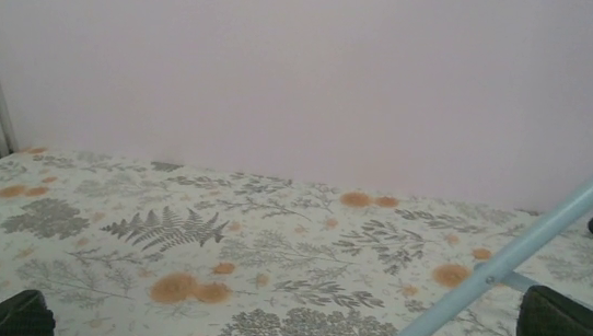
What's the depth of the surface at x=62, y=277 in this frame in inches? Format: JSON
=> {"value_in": 19.1}
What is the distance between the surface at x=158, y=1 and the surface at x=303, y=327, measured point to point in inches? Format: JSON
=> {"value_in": 18.6}
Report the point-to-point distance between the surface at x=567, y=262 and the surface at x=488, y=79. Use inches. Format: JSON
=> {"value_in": 8.4}
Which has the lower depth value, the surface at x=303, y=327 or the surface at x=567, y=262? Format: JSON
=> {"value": "surface at x=303, y=327"}
